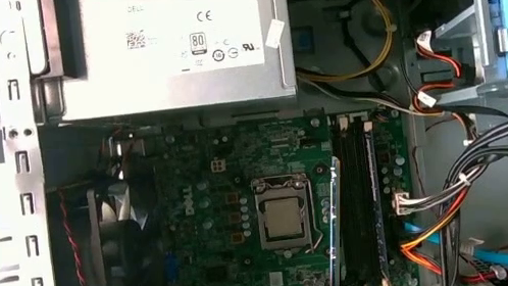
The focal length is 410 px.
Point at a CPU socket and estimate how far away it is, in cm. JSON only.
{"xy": [284, 196], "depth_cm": 36.3}
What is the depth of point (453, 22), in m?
0.275
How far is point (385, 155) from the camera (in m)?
0.362
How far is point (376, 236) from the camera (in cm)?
35.9
